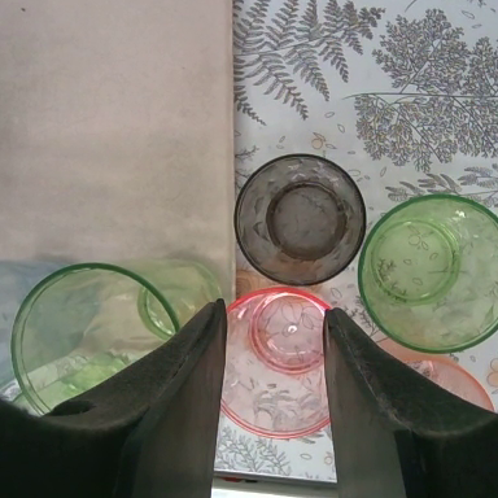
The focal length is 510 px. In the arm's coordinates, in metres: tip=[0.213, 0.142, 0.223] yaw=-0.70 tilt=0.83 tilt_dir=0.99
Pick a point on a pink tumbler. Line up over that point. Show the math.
Pink tumbler: at (291, 358)
Going straight down, the gripper lands at: (310, 275)
Error right in the picture ~ -0.018 m
Error up in the picture ~ -0.067 m
Picture right, in the arm's axes = (cos(yaw), sin(yaw)) = (cos(-0.70), sin(-0.70)) = (0.765, -0.644)
Picture up, in the arm's axes = (-sin(yaw), cos(yaw)) = (0.644, 0.765)
Move = error right * picture right + error up * picture up = -0.018 * (0.765, -0.644) + (-0.067) * (0.644, 0.765) = (-0.057, -0.040) m
Goal = tip + move = (0.213, 0.142) + (-0.057, -0.040) = (0.156, 0.102) m
Distance to move = sqrt((-0.057)**2 + (-0.040)**2) = 0.070 m
Lined up before the move (within 0.02 m)? 0.070 >= 0.02, so no
